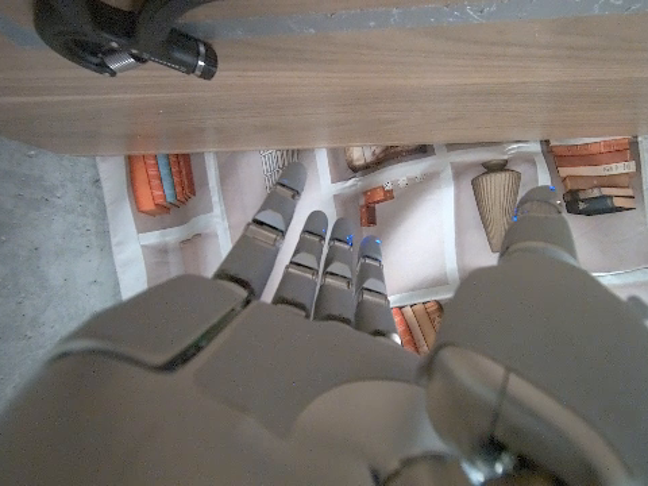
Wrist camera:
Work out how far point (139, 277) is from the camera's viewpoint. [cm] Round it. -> 55 cm
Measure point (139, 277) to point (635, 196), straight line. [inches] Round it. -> 32 in
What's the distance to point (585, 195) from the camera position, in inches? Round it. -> 16 in
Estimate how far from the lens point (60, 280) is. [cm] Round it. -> 52 cm
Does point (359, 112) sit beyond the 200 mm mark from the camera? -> yes
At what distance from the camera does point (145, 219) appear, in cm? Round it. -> 55 cm
